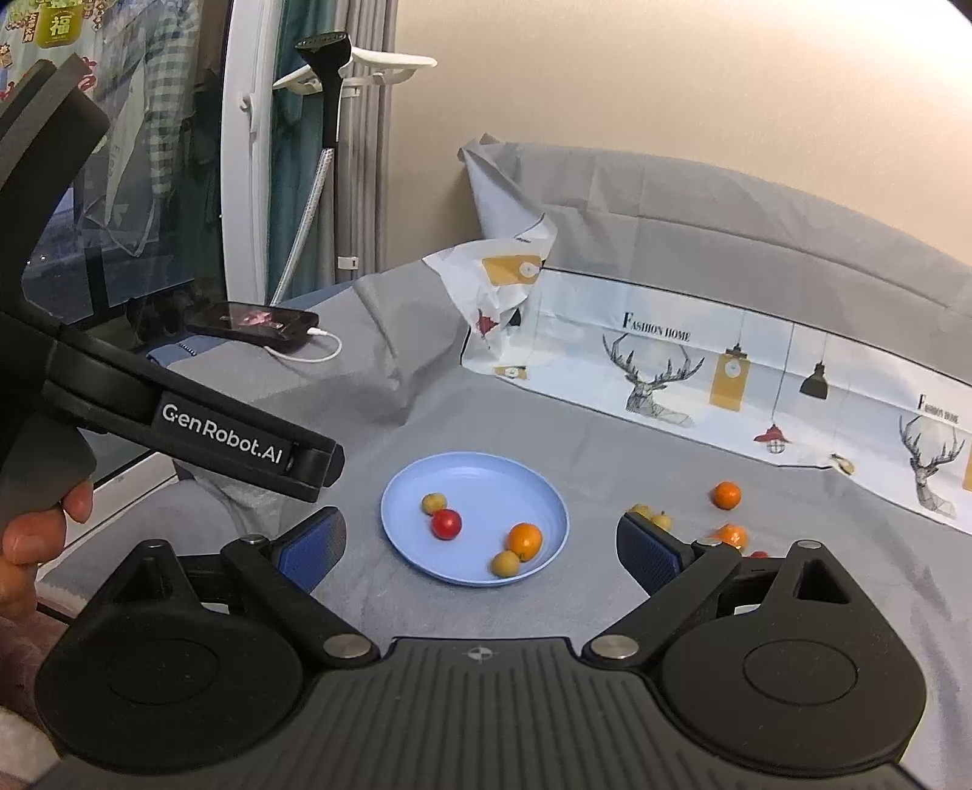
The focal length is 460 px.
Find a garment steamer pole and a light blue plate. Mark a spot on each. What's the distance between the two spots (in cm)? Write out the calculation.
Garment steamer pole: pixel (325, 53), depth ≈ 64.1 cm
Light blue plate: pixel (494, 492), depth ≈ 51.9 cm
Offset in the image plane ≈ 84.1 cm
Depth offset = 64.1 - 51.9 = 12.2 cm
Distance = √(offset in the image plane² + depth offset²) = √(84.1² + 12.2²) = 85.0 cm
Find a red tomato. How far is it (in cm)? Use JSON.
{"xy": [447, 522], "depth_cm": 44.5}
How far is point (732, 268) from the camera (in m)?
0.682
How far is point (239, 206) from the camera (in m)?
1.013
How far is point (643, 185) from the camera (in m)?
0.722
